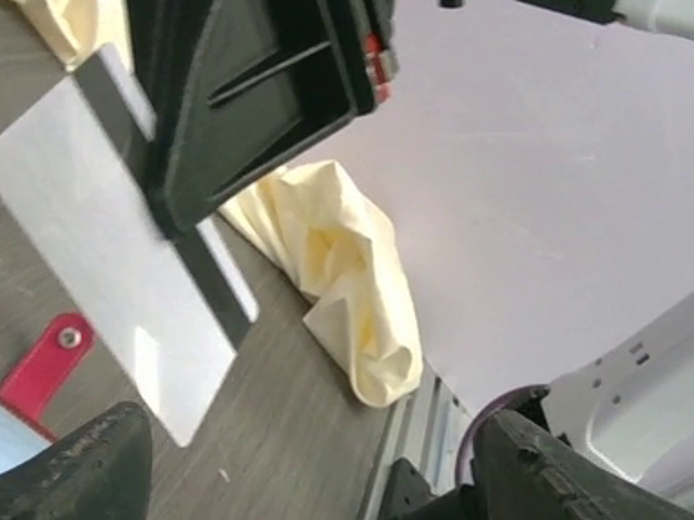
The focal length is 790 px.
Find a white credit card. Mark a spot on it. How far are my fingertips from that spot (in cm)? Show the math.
Where the fingertips would meet: pixel (314, 423), depth ≈ 14.9 cm
White credit card: pixel (53, 165), depth ≈ 16.3 cm
Forward = object depth - fingertip depth = 16.3 - 14.9 = 1.4 cm
Right of the fingertips ≈ -5.5 cm
Down from the fingertips ≈ -5.2 cm
Distance = √(forward² + right² + down²) = √(1.4² + (-5.5)² + (-5.2)²) = 7.7 cm
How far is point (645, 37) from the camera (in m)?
0.667
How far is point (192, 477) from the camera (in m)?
0.414
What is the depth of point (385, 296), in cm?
60.6
